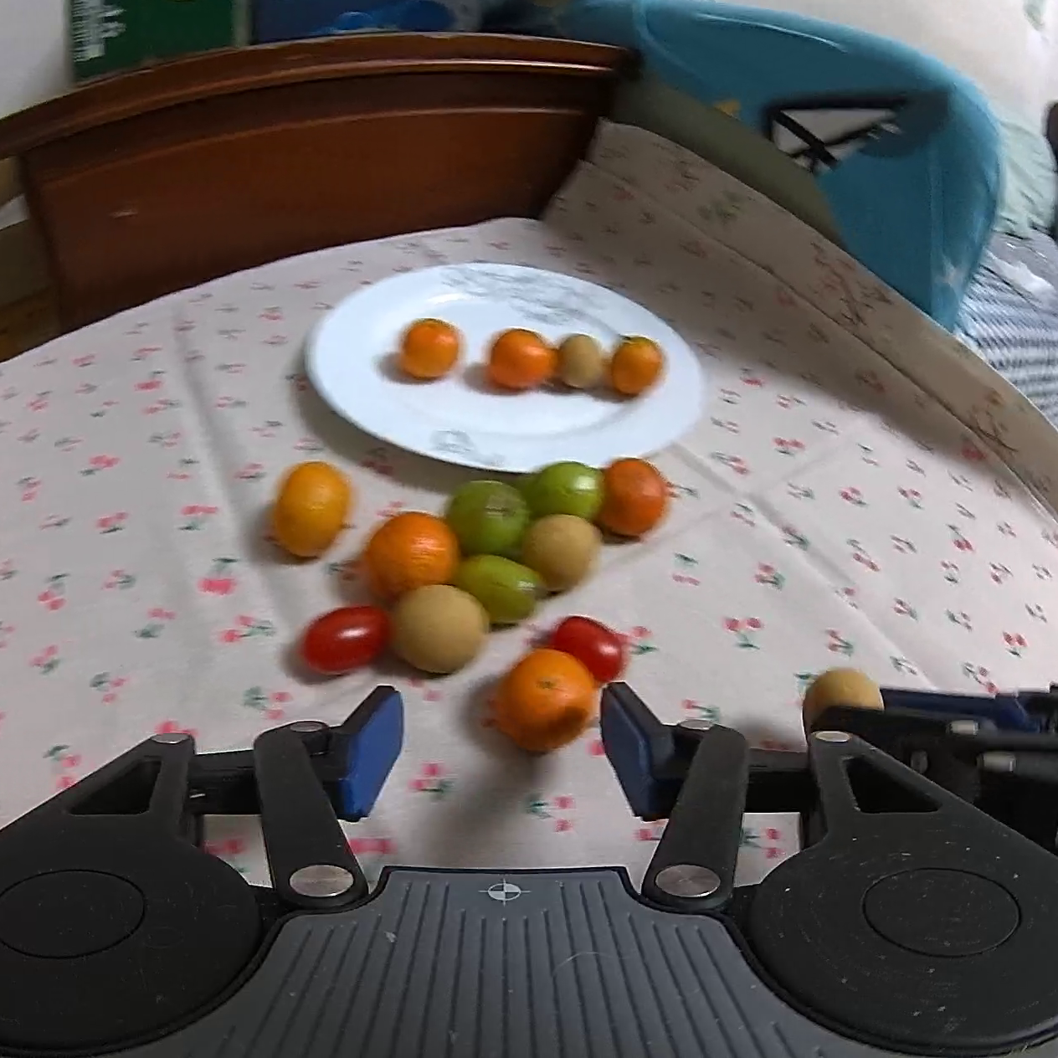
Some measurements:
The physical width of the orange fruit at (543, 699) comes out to 31 mm.
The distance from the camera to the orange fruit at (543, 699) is 172 mm.
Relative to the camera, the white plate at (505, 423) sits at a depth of 283 mm.
